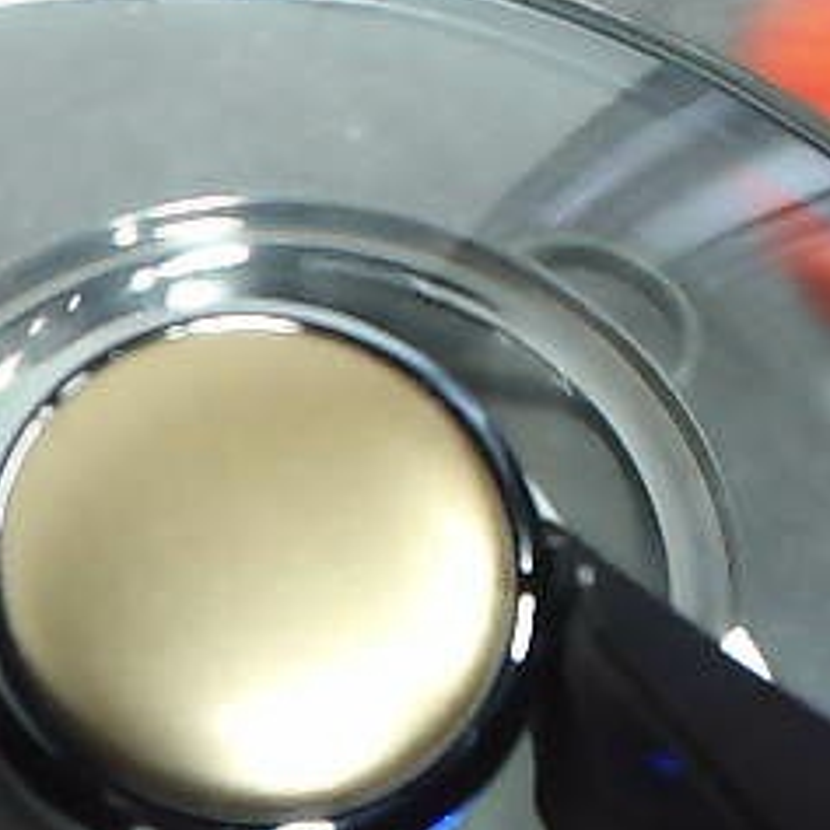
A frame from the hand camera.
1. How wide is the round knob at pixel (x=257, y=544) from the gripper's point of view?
0.037 meters
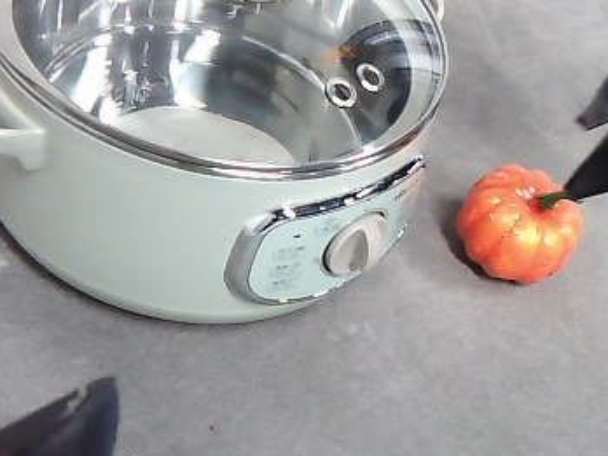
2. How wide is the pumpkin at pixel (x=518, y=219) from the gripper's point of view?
0.078 meters
